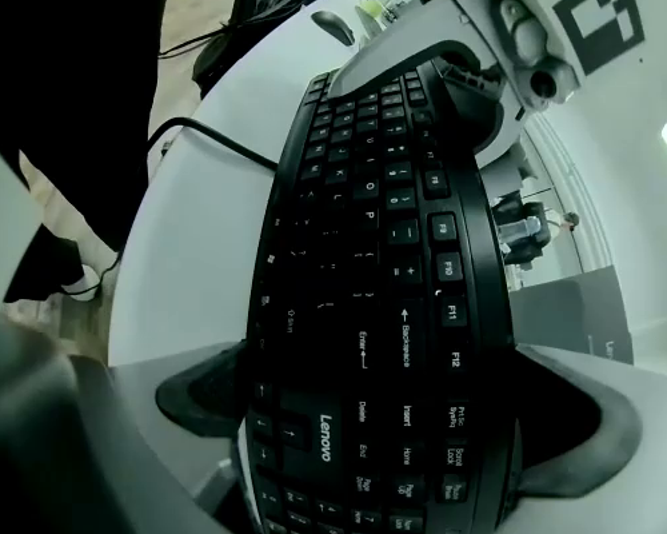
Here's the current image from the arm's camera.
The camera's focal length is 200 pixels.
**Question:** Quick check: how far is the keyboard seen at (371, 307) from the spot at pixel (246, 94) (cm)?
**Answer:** About 21.7 centimeters.

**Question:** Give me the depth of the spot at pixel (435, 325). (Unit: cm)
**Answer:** Approximately 8.9 centimeters.

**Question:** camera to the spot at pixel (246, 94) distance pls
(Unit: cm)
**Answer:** About 15.1 centimeters from the camera.

